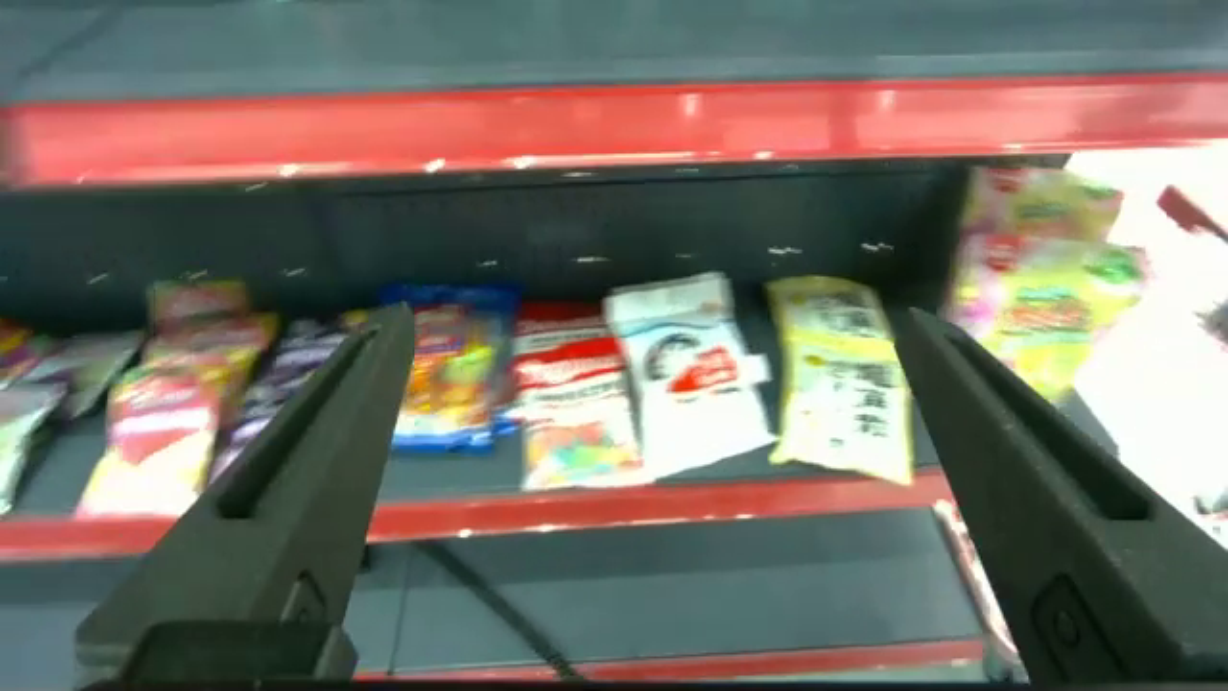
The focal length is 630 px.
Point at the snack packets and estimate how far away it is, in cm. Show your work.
Pixel: (661, 392)
Opposite edges: (632, 384), (752, 357)
Size in the image = √((752 − 632)² + (384 − 357)²) = 123 px
Real size ≈ 14.2 cm
Depth = focal length × real size ÷ size in the image = 630 × 14.2 ÷ 123 = 72.7 cm
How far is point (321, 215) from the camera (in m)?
0.718
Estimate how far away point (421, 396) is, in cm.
66.7
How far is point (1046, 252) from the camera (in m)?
0.610
